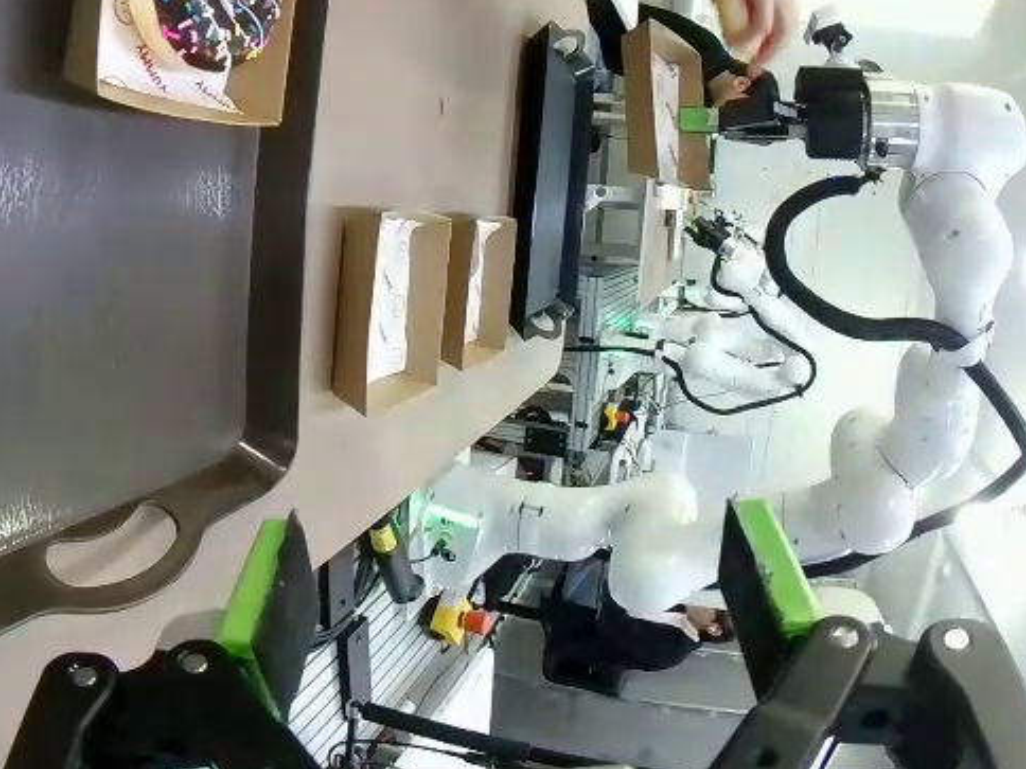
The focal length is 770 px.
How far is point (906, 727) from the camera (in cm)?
9.0
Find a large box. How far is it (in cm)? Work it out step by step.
Pixel: (666, 85)
Endpoints: (661, 25), (670, 184)
Span in pixels = √((670 - 661)² + (184 - 25)²) = 159 px
Physical span ≈ 13.9 cm
Depth = focal length · physical span / span in pixels = 770 · 13.9 / 159 = 67.3 cm
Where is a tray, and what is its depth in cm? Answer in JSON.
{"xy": [81, 261], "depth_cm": 29.2}
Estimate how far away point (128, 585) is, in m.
0.29
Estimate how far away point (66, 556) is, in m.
0.28
